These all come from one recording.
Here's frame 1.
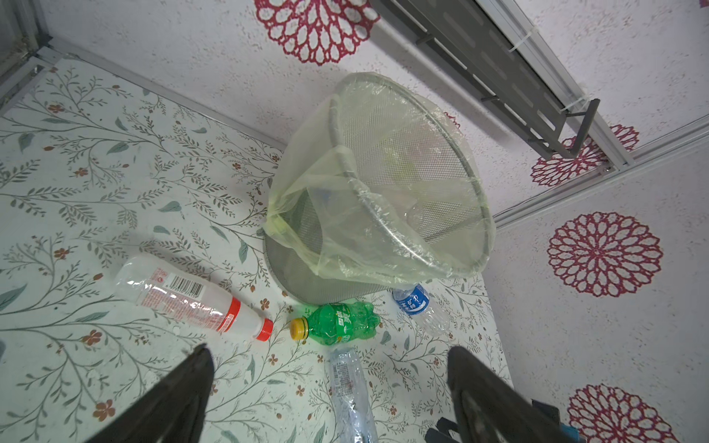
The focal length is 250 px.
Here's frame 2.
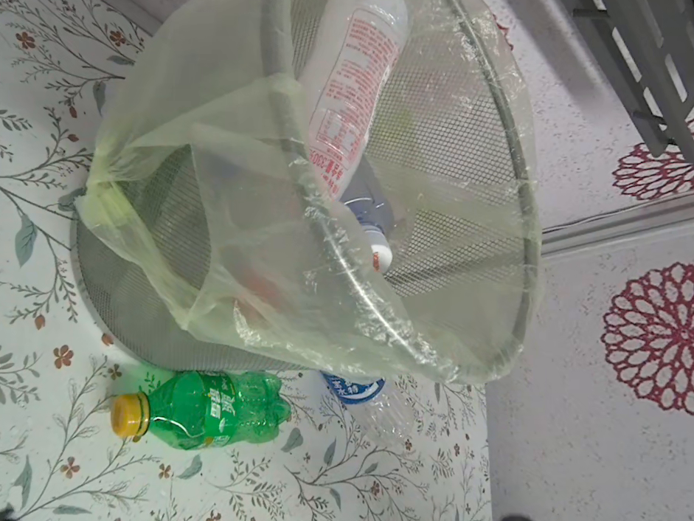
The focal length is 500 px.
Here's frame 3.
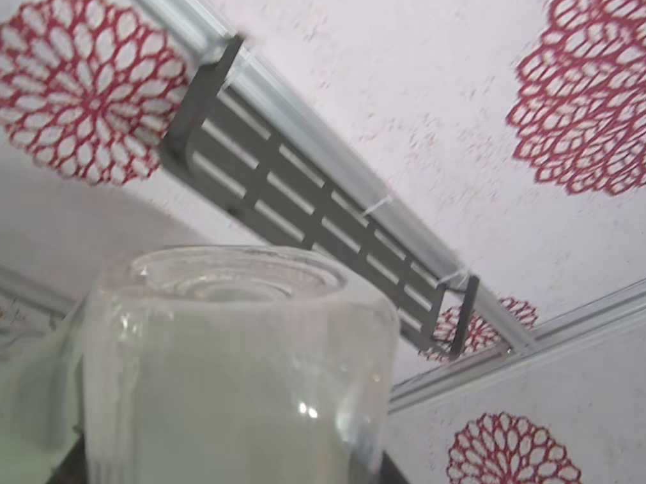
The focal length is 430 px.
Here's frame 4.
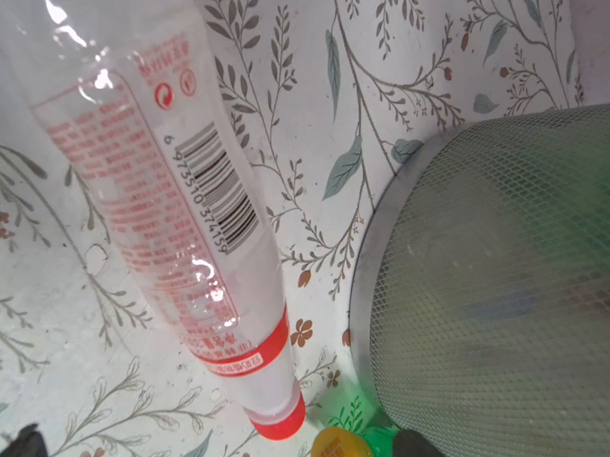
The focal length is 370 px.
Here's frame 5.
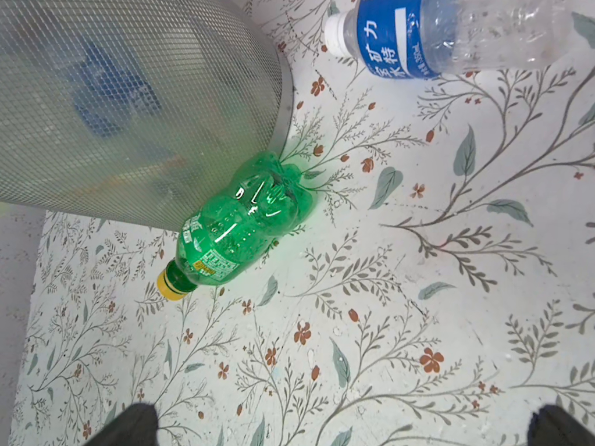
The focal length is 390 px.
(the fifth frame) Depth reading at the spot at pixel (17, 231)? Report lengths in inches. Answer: 31.6 inches
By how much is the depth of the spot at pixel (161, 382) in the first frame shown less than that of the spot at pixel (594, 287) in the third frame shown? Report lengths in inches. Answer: 28.1 inches
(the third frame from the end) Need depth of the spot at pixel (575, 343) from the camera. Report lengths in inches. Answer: 32.9 inches
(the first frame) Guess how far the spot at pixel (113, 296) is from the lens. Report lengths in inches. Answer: 12.3 inches
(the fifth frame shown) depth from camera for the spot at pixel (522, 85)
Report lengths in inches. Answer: 9.0 inches
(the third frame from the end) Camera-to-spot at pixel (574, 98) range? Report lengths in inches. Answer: 19.5 inches
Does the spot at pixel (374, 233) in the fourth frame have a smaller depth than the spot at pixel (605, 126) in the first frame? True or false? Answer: true
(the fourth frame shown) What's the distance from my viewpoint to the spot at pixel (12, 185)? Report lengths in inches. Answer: 4.4 inches
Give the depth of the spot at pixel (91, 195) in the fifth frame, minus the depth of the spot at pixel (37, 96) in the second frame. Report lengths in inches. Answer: -2.5 inches
